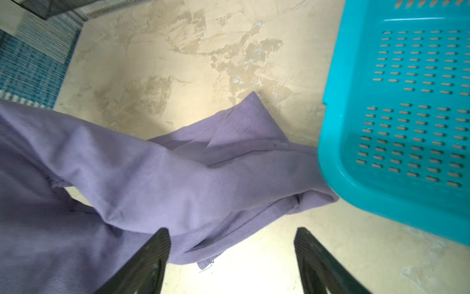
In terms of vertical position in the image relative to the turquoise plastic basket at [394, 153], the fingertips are further down.
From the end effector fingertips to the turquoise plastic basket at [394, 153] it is 21.0 centimetres.
